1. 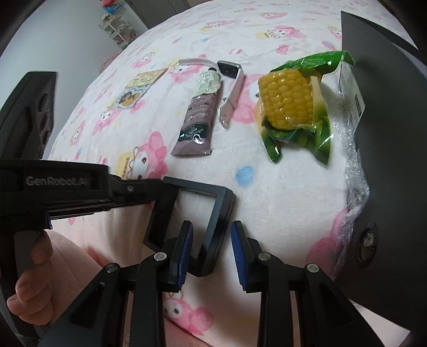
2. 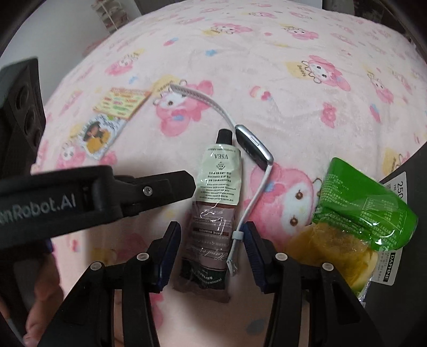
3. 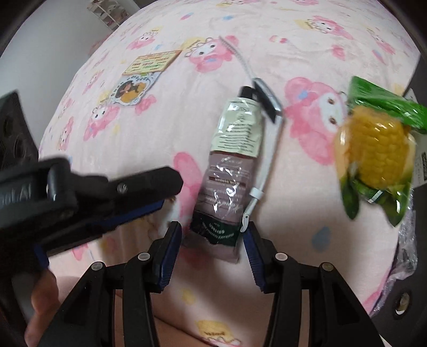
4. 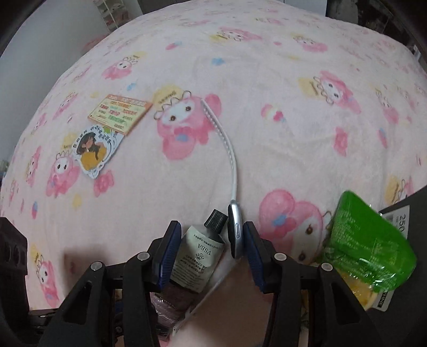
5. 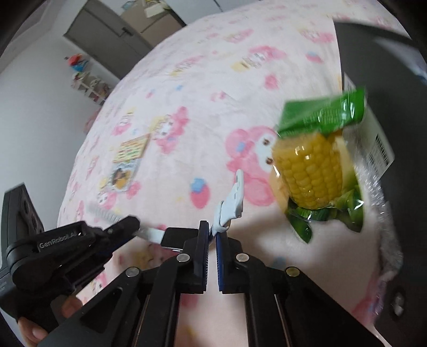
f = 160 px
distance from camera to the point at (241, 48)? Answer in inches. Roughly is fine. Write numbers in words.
Ten inches.
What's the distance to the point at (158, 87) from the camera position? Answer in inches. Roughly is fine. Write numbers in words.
Thirteen inches.
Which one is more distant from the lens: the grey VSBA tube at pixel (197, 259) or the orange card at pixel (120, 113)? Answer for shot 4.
The orange card.
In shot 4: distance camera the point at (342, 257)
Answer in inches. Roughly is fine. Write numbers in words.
Three inches.
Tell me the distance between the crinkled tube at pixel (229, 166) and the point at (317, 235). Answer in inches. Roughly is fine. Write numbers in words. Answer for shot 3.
Three inches.
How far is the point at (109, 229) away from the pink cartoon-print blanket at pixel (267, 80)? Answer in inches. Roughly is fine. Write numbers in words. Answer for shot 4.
Nine inches.
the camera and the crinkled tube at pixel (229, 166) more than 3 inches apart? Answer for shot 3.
Yes.
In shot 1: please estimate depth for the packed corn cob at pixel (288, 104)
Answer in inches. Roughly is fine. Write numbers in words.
Four inches.
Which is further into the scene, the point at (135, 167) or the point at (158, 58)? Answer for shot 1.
The point at (158, 58).
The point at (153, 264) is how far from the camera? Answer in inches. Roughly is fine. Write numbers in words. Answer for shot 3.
Three inches.
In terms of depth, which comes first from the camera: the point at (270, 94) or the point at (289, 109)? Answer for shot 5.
The point at (289, 109).
